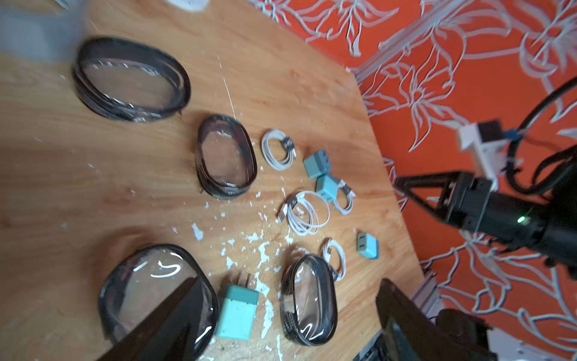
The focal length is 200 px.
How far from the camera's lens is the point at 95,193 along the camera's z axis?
19.2cm

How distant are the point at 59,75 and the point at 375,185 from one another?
618mm

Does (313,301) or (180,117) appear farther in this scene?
(313,301)

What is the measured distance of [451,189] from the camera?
0.893 feet

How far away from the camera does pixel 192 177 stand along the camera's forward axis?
0.256 m

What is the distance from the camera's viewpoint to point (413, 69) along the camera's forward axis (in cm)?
71.3

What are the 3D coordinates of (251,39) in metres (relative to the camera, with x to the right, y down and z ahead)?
(-0.085, -0.269, 0.430)

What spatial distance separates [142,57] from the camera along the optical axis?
0.249 m

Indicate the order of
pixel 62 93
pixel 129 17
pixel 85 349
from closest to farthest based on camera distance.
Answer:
pixel 85 349 < pixel 62 93 < pixel 129 17

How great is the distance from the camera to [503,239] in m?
0.251

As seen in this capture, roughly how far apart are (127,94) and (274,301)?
0.304 metres

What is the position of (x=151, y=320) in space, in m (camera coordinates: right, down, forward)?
(-0.049, 0.047, 0.070)

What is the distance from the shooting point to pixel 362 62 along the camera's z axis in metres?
0.791

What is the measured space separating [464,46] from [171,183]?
851mm

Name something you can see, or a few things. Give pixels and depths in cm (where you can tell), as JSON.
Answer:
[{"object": "clear-topped pouch", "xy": [146, 281]}, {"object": "teal plug adapter", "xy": [237, 312], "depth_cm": 21.7}]

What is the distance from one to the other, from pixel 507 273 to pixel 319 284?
585 mm

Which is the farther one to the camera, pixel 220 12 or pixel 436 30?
pixel 436 30

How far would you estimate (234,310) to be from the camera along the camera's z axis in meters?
0.215
